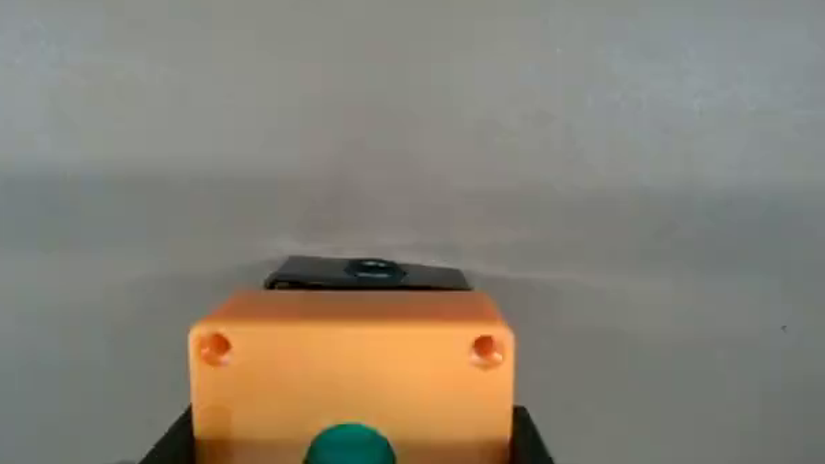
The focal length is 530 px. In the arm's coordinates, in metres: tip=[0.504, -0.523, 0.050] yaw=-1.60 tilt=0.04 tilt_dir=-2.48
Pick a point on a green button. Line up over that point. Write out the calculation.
Green button: pixel (349, 461)
Spot straight below the gripper: (361, 417)
Offset right in the image ≈ -0.002 m
Offset up in the image ≈ 0.004 m
Image right, in the arm's axes = (cos(yaw), sin(yaw)) = (cos(-1.60), sin(-1.60)) = (-0.029, -1.000)
Image up, in the arm's axes = (-sin(yaw), cos(yaw)) = (1.000, -0.029)
Move = offset right · image right + offset up · image up = -0.002 · (-0.029, -1.000) + 0.004 · (1.000, -0.029) = (0.004, 0.002) m
Goal = tip + move = (0.504, -0.523) + (0.004, 0.002) = (0.508, -0.521) m
Distance to move = √(0.004² + 0.002²) = 0.004 m
Lined up to begin with (within 0.02 m)? 0.004 < 0.02, so yes
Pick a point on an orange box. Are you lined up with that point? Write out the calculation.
Orange box: pixel (279, 389)
Spot straight below the gripper: (361, 417)
Offset right in the image ≈ -0.018 m
Offset up in the image ≈ 0.022 m
Image right, in the arm's axes = (cos(yaw), sin(yaw)) = (cos(-1.60), sin(-1.60)) = (-0.029, -1.000)
Image up, in the arm's axes = (-sin(yaw), cos(yaw)) = (1.000, -0.029)
Move = offset right · image right + offset up · image up = -0.018 · (-0.029, -1.000) + 0.022 · (1.000, -0.029) = (0.023, 0.017) m
Goal = tip + move = (0.504, -0.523) + (0.023, 0.017) = (0.527, -0.506) m
Distance to move = √(0.023² + 0.017²) = 0.029 m
Lined up (within 0.02 m)? 0.029 ≥ 0.02, so no
